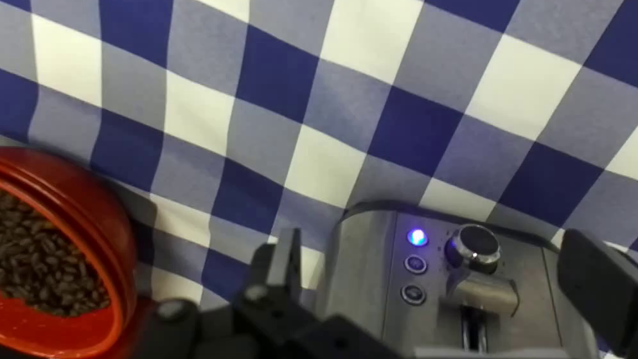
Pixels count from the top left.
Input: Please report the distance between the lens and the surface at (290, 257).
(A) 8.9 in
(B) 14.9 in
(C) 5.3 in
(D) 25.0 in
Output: C
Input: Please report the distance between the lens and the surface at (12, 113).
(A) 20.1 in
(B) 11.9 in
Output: B
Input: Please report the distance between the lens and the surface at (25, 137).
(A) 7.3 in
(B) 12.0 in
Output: B
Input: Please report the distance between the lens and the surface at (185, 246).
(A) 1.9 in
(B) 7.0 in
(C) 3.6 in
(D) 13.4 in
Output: D
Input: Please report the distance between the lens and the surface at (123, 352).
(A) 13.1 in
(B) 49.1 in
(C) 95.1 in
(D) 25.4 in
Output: A
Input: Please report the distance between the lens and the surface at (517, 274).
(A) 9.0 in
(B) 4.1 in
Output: A
